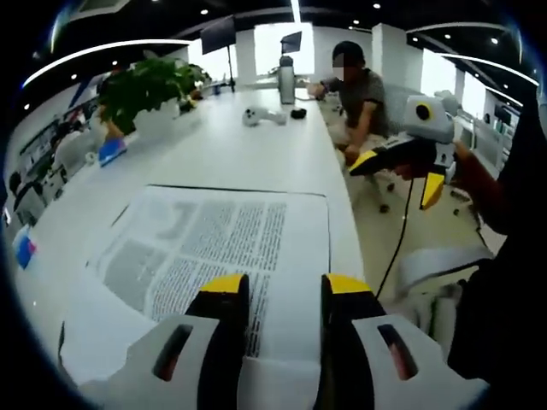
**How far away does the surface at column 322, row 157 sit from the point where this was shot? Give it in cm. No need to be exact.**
32 centimetres

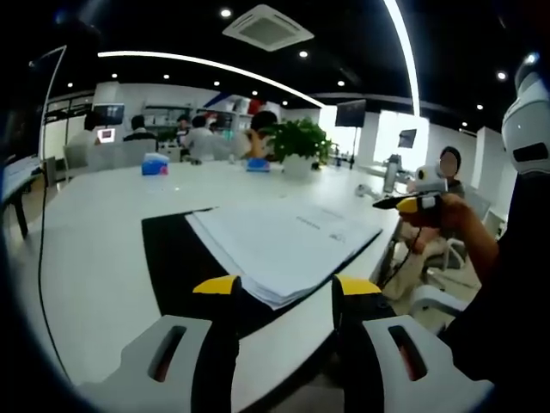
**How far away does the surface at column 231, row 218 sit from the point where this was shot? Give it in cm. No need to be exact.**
38 centimetres

